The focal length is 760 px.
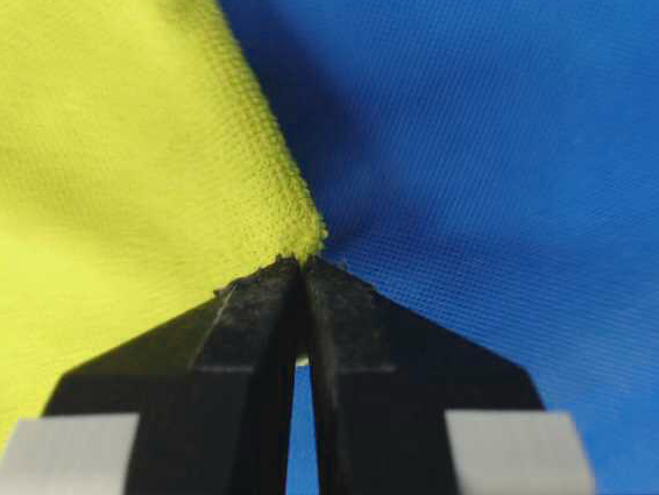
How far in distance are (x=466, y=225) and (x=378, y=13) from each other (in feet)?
0.175

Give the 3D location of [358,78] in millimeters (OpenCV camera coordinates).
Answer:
(7, -39, 176)

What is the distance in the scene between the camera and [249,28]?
0.574 feet

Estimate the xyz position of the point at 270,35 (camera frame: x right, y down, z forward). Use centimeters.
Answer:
(-1.4, -4.9, 17.6)

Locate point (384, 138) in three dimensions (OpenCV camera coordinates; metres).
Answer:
(0.013, -0.026, 0.178)

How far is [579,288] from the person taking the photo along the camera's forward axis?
0.182m

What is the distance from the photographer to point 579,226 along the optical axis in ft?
0.589

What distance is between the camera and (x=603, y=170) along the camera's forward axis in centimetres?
17.7

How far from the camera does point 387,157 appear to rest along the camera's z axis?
0.586 feet

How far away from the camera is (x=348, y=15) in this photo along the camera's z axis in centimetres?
17.4

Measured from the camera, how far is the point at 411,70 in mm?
176

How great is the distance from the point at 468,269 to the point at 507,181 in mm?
23

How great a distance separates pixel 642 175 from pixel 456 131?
4.4 cm

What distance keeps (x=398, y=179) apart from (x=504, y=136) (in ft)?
0.087

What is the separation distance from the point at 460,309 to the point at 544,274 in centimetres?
2.1

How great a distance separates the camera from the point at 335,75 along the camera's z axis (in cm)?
17.6

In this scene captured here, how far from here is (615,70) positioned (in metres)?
0.174
